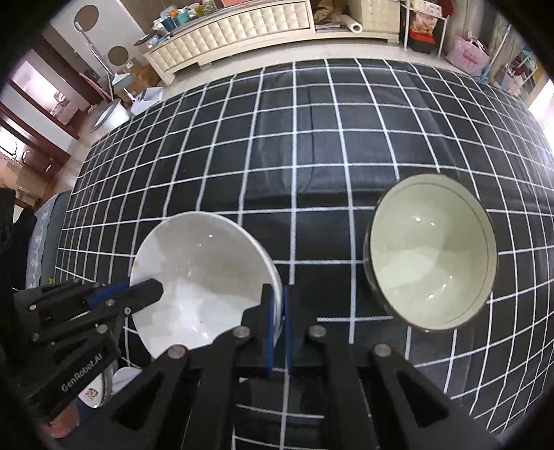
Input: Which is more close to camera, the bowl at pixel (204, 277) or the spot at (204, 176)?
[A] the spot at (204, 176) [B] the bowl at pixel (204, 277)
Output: B
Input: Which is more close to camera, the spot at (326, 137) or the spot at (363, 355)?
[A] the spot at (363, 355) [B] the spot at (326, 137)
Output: A
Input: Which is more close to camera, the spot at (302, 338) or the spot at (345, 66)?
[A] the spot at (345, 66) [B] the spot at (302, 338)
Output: B
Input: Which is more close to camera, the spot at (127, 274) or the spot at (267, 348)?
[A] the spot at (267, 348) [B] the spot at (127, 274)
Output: A
